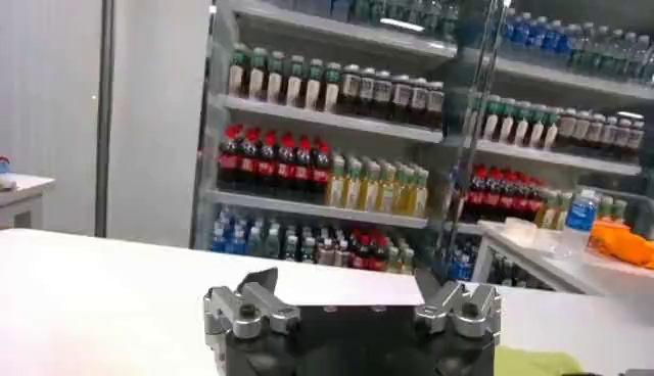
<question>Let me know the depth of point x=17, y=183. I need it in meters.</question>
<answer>Roughly 0.81 meters.</answer>
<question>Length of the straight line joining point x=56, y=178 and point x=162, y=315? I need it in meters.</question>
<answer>Roughly 1.85 meters.</answer>
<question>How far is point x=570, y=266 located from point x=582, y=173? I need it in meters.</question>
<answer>Roughly 1.17 meters.</answer>
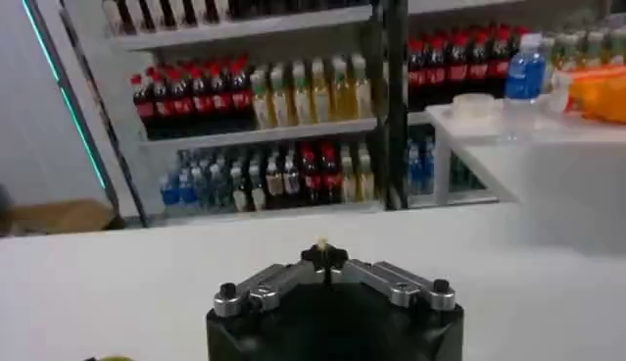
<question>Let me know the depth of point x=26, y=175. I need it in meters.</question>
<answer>Roughly 1.98 meters.</answer>
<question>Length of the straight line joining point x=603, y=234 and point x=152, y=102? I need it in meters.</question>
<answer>Roughly 1.28 meters.</answer>
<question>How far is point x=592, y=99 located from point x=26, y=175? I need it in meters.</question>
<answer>Roughly 2.69 meters.</answer>
